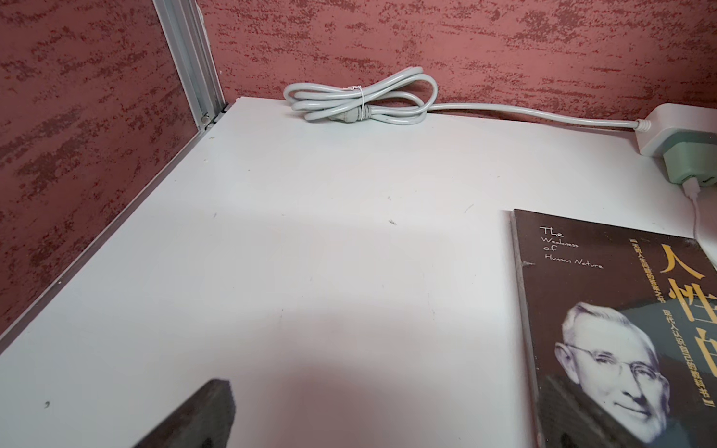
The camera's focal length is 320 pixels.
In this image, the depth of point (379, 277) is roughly twenty-four centimetres.
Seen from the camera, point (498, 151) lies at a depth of thirty-six centimetres.
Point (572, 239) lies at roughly twenty-four centimetres from the camera.
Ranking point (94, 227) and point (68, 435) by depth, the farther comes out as point (94, 227).
